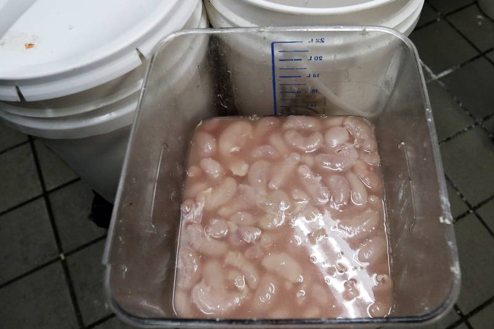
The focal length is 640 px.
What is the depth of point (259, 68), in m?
0.704
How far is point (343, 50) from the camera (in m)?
0.662
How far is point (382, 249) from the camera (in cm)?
63.5
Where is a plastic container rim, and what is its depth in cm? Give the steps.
Location: (288, 321)
Endpoints: (105, 245), (443, 171)
Size in the image = √((443 − 105)² + (245 − 171)²) = 346 px
Real size ≈ 28.7 cm
Distance from the camera = focal length × real size / size in the image = 640 × 28.7 / 346 = 53.1 cm
